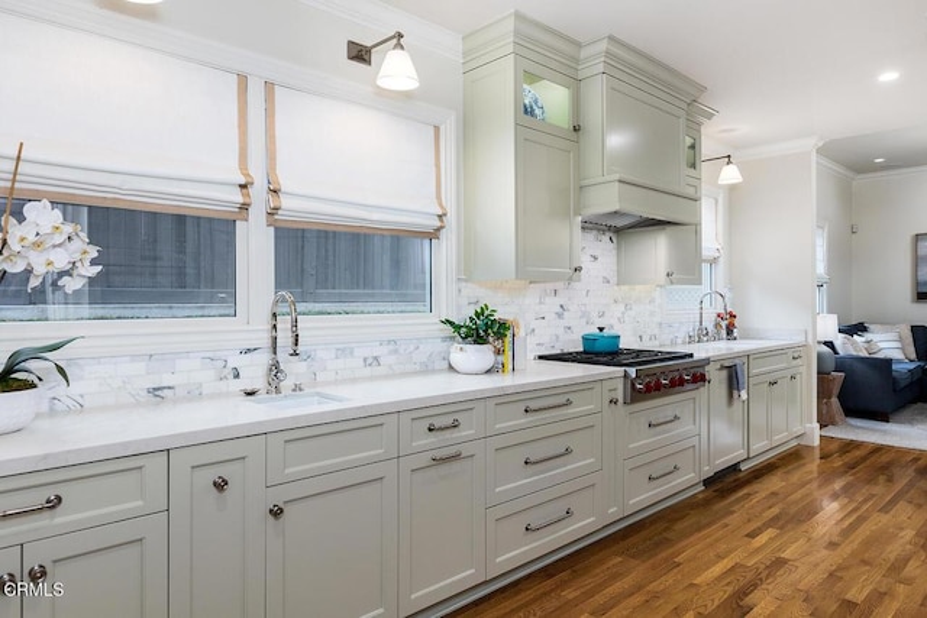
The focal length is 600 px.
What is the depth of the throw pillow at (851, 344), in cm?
635.0
